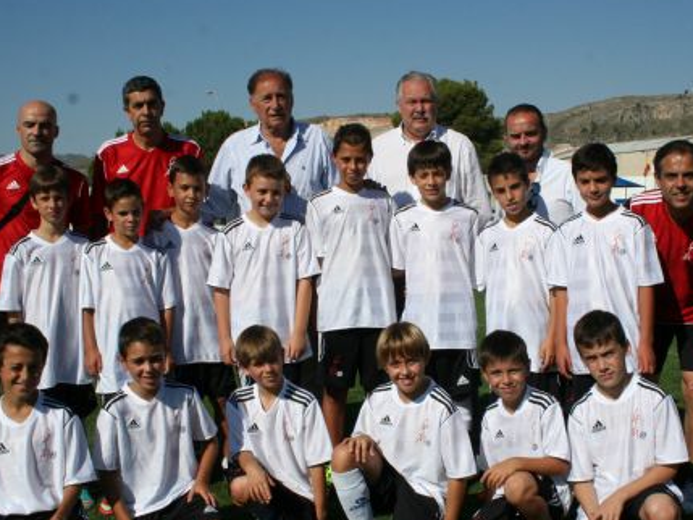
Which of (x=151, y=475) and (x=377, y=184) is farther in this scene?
(x=377, y=184)

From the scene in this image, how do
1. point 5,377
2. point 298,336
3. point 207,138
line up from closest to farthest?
1. point 5,377
2. point 298,336
3. point 207,138

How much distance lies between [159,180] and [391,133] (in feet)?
5.04

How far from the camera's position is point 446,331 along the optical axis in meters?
4.79

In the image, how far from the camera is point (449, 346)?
479 centimetres

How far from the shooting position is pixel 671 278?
4.94 meters

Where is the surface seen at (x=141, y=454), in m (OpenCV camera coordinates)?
(-0.96, 0.91, 4.18)

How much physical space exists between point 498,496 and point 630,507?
0.61 meters

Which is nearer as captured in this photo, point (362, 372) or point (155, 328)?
point (155, 328)

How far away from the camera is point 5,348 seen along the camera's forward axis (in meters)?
3.87

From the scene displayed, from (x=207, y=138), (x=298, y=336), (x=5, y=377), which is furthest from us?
(x=207, y=138)

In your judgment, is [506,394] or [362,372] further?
[362,372]

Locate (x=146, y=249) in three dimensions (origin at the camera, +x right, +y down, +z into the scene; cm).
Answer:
(-110, -6, 492)

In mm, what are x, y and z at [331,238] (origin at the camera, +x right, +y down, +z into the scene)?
(-80, -122, 4957)

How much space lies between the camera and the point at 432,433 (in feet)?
13.7

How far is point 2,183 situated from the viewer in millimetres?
5259

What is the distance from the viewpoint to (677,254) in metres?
4.86

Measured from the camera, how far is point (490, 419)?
4265 mm

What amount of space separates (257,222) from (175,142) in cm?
94

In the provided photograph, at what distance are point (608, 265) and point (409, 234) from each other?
1.10 meters

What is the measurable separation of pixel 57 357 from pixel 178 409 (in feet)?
3.46

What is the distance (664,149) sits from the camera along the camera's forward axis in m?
4.72

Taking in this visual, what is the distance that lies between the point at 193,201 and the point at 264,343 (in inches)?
43.8
